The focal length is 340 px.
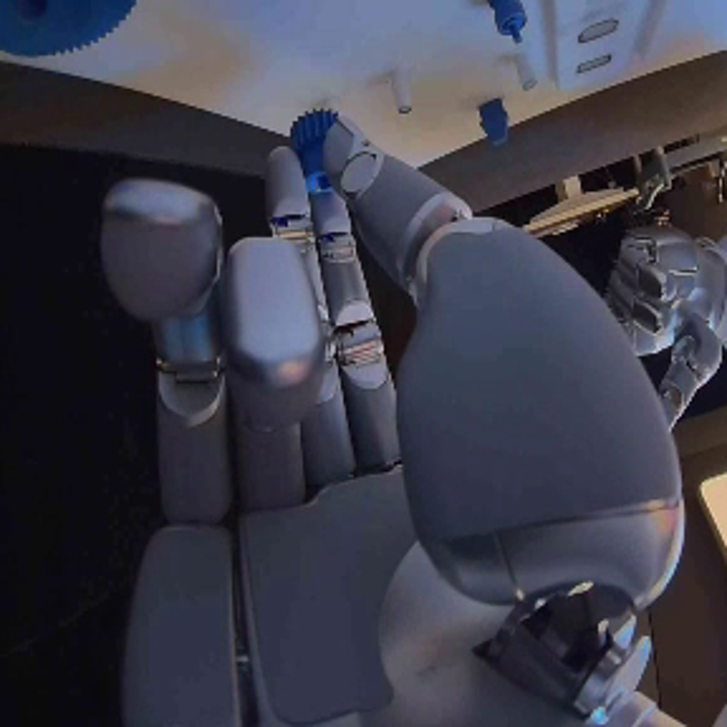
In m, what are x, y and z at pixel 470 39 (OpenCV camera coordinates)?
(0.046, -0.114, 0.114)

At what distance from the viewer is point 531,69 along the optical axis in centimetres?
13.7

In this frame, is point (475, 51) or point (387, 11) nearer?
point (387, 11)

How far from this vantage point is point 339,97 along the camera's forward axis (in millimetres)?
142

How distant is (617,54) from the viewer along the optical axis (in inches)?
4.95

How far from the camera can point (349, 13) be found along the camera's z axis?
0.091m

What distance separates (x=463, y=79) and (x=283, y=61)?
0.098 metres

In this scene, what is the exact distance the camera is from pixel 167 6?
0.068 m

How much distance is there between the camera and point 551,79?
0.507 feet

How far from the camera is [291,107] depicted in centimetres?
14.0

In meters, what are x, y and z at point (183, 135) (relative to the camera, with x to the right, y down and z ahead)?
(-0.099, -0.090, 0.148)

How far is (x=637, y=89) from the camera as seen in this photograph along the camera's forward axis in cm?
18.0

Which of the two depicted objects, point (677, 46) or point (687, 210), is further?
point (687, 210)

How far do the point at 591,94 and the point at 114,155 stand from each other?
0.328 metres

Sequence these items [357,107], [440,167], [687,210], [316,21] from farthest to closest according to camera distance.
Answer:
[687,210] > [440,167] > [357,107] > [316,21]

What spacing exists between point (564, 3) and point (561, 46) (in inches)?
1.43

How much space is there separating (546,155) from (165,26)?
0.409 m
